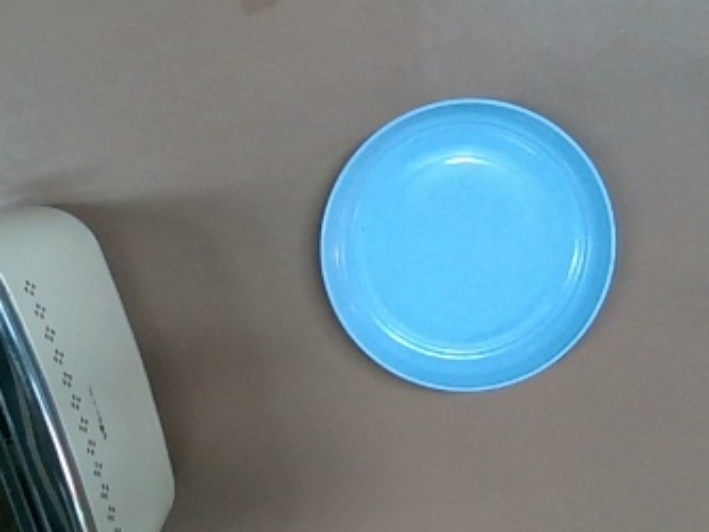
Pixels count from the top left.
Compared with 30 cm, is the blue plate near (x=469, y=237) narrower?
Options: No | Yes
Yes
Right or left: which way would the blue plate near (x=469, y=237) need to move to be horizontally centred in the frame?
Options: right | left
left
